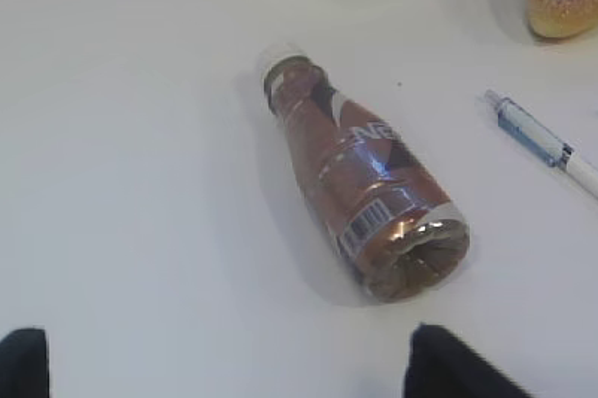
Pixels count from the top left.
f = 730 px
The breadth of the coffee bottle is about 5.7 centimeters.
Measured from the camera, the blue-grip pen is 39.5 centimeters away.
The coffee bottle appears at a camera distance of 33.9 centimeters.
